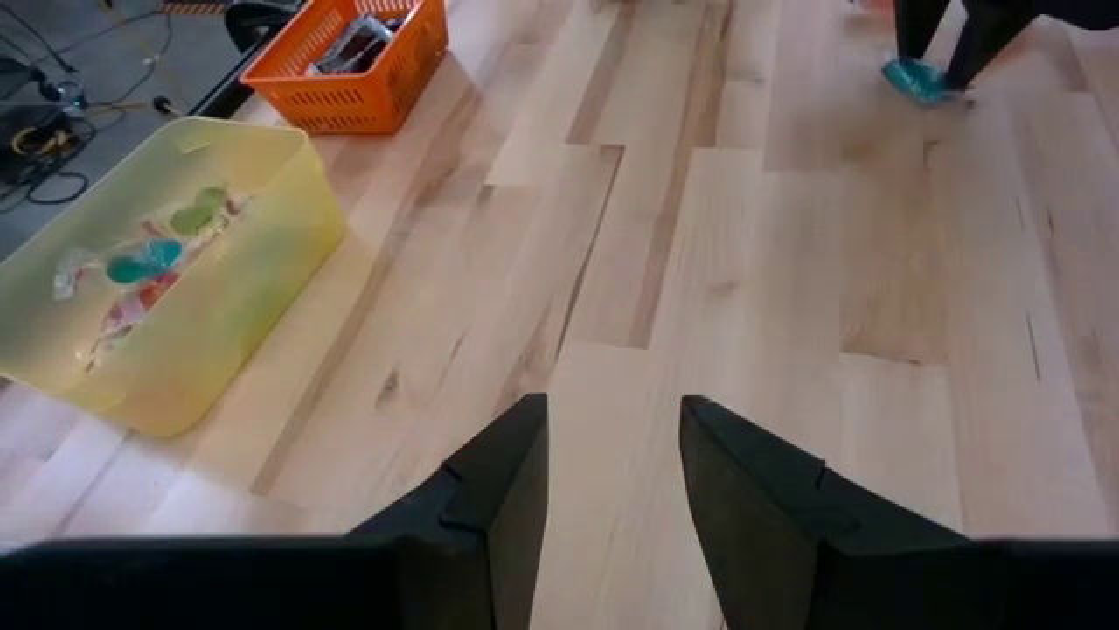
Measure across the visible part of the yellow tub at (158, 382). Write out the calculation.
Physical size ≈ 18.5 cm
Edges: (58, 396), (267, 128)
Apparent size = √((267 - 58)² + (396 - 128)²) = 340 px
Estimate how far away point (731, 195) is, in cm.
33.2
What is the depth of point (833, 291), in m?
0.28
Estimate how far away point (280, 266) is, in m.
0.33
